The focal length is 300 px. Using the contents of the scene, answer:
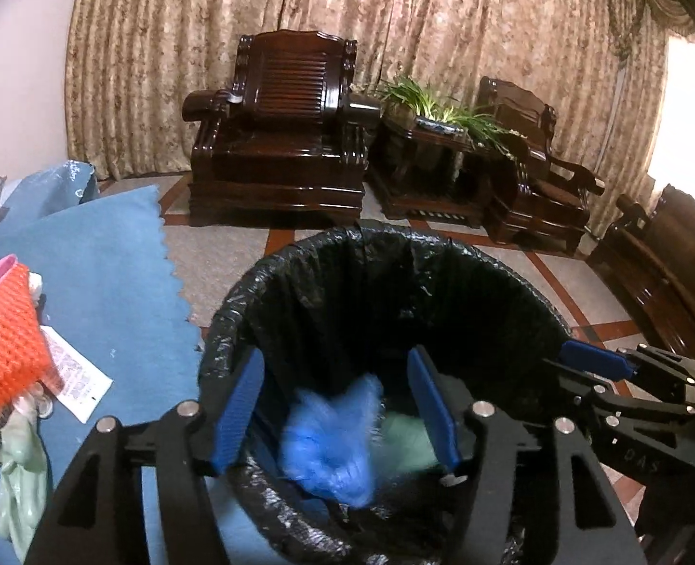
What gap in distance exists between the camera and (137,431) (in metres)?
0.06

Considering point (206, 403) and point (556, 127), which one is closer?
point (206, 403)

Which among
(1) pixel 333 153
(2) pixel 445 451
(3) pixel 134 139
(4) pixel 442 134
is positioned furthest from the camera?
(3) pixel 134 139

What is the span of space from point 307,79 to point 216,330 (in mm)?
1735

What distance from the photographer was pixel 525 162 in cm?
130.8

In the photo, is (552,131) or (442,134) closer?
(442,134)

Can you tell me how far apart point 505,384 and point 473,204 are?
155.0cm

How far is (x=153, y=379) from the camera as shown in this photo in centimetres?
18.0

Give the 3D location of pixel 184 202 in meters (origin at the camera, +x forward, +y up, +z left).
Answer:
(1.438, 0.447, 0.909)

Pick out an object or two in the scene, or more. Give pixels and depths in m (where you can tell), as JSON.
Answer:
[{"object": "blurred blue plastic wad", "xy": [332, 450]}, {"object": "blue tablecloth", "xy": [108, 262], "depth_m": 0.266}, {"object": "black liner", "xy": [503, 272], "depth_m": 0.310}, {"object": "plant", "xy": [419, 101], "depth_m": 1.377}, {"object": "paper label", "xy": [77, 378]}, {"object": "orange foam net", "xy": [0, 344]}]

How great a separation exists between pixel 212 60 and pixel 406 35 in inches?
49.91

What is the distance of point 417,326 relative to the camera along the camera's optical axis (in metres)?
0.37

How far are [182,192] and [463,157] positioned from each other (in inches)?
76.71

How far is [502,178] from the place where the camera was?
146.8 centimetres

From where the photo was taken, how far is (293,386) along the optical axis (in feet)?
0.95

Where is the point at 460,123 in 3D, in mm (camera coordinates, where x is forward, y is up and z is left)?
(1377, 870, -629)

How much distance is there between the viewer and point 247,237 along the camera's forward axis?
4.062 ft

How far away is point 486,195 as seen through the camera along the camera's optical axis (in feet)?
5.16
